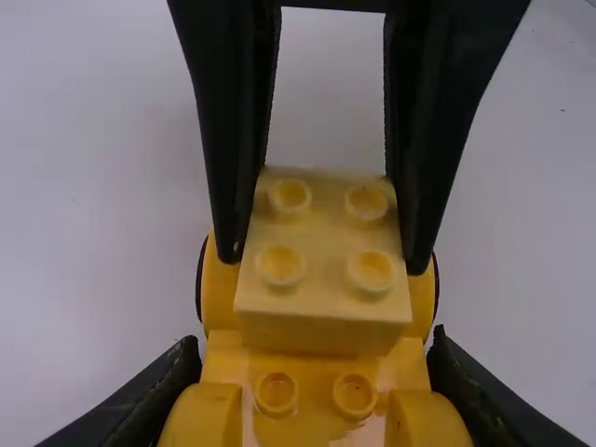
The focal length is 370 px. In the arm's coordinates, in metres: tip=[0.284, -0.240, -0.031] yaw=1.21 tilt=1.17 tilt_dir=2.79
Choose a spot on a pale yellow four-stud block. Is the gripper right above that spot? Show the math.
Pale yellow four-stud block: pixel (321, 245)
Going straight down, the gripper lands at: (307, 358)
Error right in the picture ≈ 0.003 m
Error up in the picture ≈ 0.011 m
Picture right, in the arm's axes = (cos(yaw), sin(yaw)) = (cos(1.21), sin(1.21)) = (0.353, 0.936)
Picture up, in the arm's axes = (-sin(yaw), cos(yaw)) = (-0.936, 0.353)
Move = error right * picture right + error up * picture up = 0.003 * (0.353, 0.936) + 0.011 * (-0.936, 0.353) = (-0.009, 0.007) m
Target = tip + move = (0.284, -0.240) + (-0.009, 0.007) = (0.275, -0.233) m
Distance to move = sqrt((-0.009)^2 + 0.007^2) = 0.011 m
Lined up (within 0.02 m)? 0.011 < 0.02, so yes
